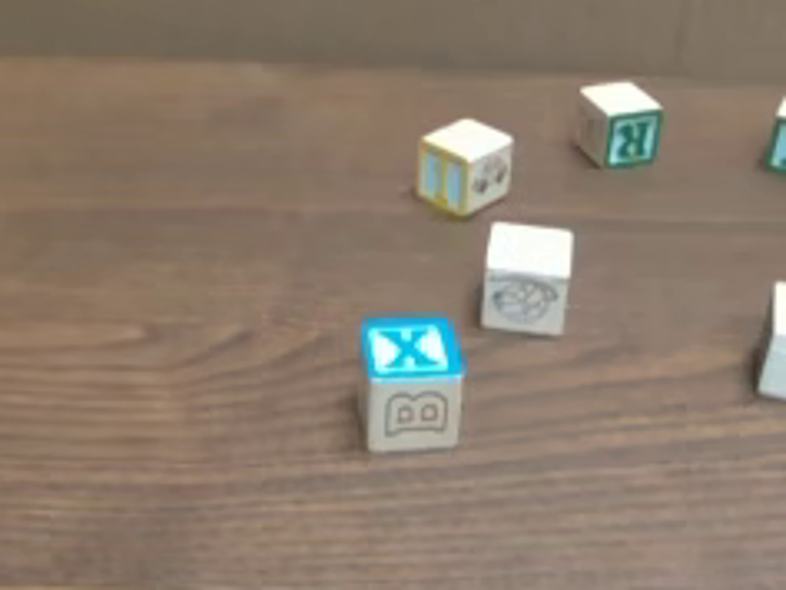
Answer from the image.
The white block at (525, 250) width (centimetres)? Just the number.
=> 3.1
